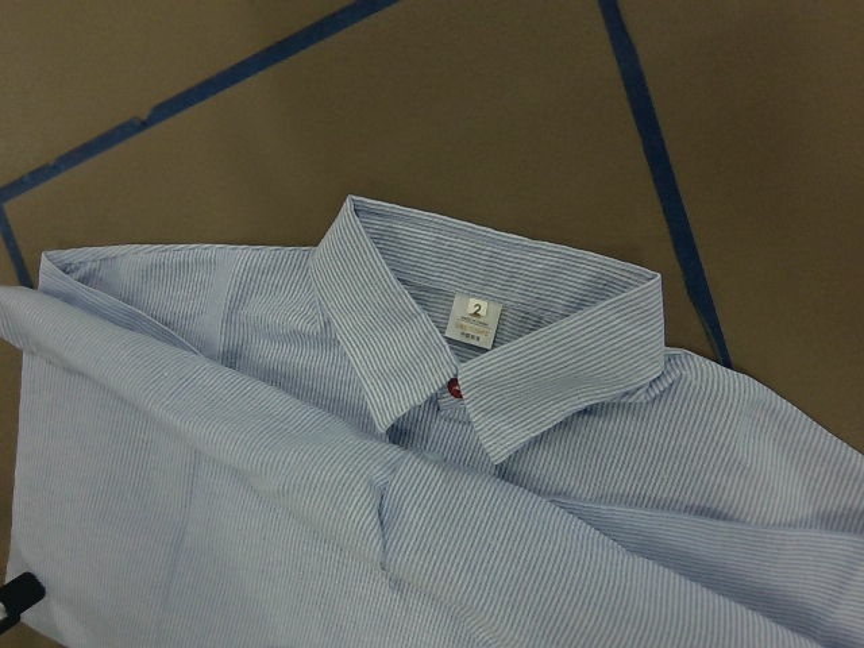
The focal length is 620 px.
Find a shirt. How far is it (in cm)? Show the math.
Position in the image: (272, 455)
Endpoints: (19, 421), (813, 421)
Size in pixels = 813 - 19 = 794 px
Real size ≈ 46.5 cm
Distance = focal length · real size / size in pixels = 620 · 46.5 / 794 = 36.3 cm
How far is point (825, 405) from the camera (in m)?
0.294
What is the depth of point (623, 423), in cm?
31.5
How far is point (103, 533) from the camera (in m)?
0.399
